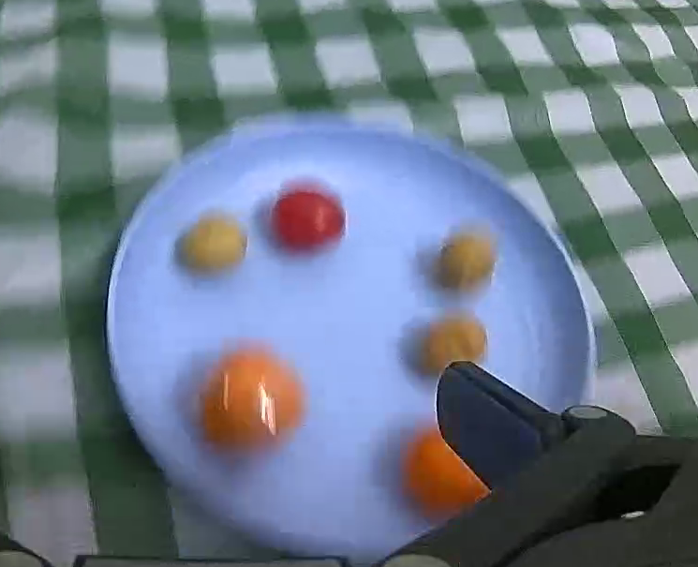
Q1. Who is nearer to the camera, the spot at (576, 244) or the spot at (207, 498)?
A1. spot at (207, 498)

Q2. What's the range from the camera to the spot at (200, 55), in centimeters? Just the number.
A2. 36.1

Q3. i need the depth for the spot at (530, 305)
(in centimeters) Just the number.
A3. 30.2

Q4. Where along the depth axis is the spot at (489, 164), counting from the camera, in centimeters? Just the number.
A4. 35.9

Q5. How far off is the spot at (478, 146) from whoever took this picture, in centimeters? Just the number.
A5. 36.4

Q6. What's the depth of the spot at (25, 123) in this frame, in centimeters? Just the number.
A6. 29.2

